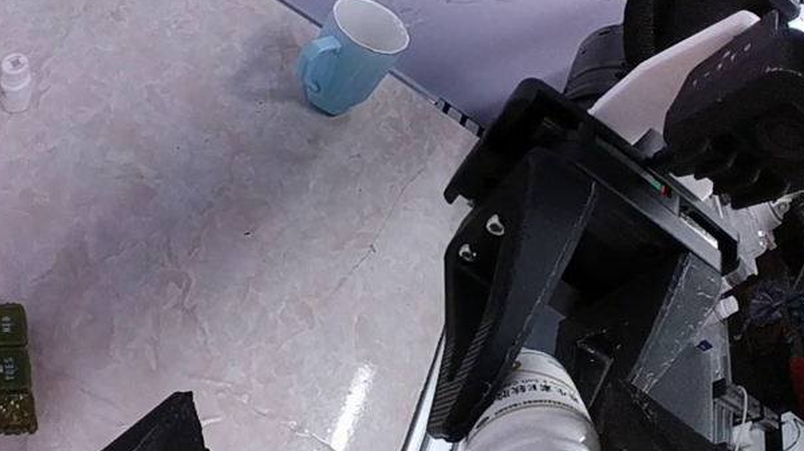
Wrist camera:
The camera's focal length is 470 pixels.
### After going 20 centimetres forward, am I still short of the pale blue mug at pixel 359,44?
yep

### Tell me whether the pale blue mug at pixel 359,44 is left or right of the end effector.
left

### Need to align with the small white vial at pixel 16,82: what's my horizontal and vertical correction? Measure in cm.
left 31.7 centimetres, up 3.4 centimetres

### sideways offset the white bottle at pixel 532,450 vs gripper
Measure in cm.
right 2.6 centimetres

### Advance the TCP 51 centimetres along its approach direction: would it remain short of the small white vial at pixel 16,82?
nope

